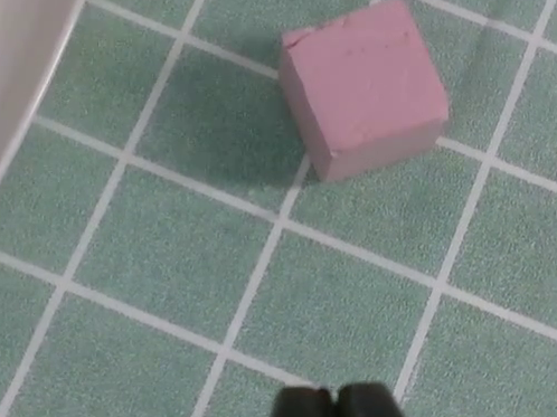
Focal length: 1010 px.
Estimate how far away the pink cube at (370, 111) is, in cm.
28.2
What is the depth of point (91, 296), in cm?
29.0
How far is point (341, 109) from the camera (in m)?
0.265
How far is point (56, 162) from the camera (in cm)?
29.8
